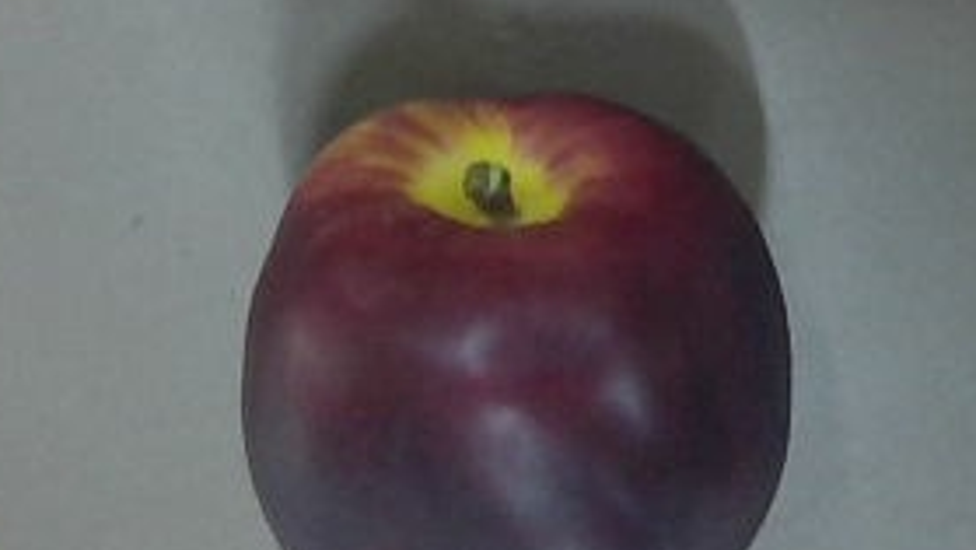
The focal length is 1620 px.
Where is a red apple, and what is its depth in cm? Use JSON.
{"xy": [522, 334], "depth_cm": 19.6}
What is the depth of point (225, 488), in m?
0.276
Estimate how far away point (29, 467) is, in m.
0.273
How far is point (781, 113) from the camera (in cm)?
25.5
